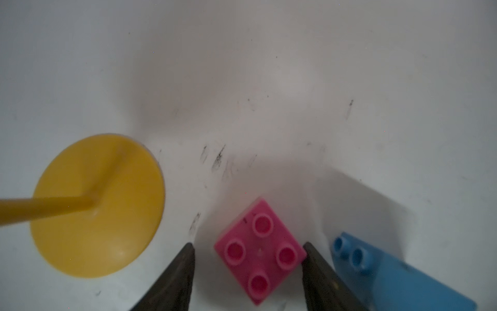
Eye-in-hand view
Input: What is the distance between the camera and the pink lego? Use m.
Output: 0.082 metres
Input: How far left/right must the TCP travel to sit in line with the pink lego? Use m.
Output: right by 0.007 metres
